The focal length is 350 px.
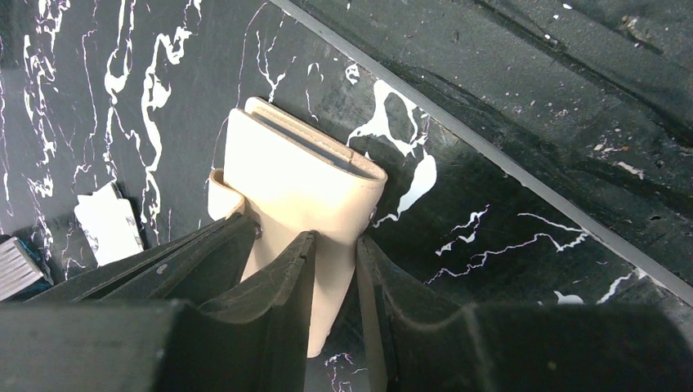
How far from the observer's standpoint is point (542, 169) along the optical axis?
119 mm

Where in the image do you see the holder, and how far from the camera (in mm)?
(298,175), 142 mm

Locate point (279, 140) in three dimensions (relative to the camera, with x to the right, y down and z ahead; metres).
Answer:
(-0.024, -0.023, 0.141)

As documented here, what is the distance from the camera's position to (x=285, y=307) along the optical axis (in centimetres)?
7.6

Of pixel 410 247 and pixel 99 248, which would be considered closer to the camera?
pixel 410 247

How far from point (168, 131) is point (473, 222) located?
0.174 metres

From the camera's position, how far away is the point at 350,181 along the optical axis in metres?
0.129

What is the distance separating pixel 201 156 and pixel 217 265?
75 mm

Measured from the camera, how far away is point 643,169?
10.6 centimetres

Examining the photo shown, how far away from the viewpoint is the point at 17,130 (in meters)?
0.336

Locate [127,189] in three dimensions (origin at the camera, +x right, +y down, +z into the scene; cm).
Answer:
(-15.3, -0.7, 25.2)

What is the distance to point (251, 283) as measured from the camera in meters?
0.091

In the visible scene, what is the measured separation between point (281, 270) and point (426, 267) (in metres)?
0.064

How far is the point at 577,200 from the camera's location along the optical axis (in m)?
0.116

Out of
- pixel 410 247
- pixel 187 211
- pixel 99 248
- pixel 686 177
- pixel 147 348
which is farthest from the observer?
pixel 99 248

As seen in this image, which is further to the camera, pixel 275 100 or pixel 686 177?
pixel 275 100

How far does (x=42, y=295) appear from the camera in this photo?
119mm

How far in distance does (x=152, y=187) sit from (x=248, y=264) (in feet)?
0.332
